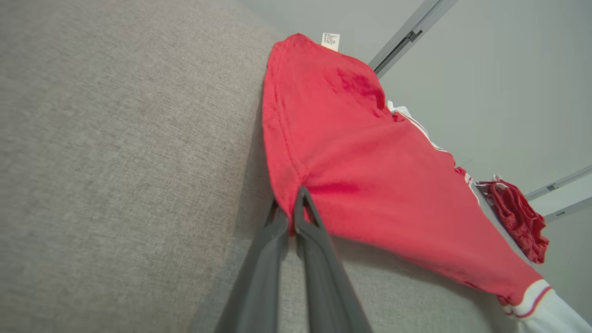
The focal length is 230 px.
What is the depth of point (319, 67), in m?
0.271
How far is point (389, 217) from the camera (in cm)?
17.8
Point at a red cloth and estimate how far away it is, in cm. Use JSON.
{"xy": [393, 197], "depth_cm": 20.1}
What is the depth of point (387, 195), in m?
0.197
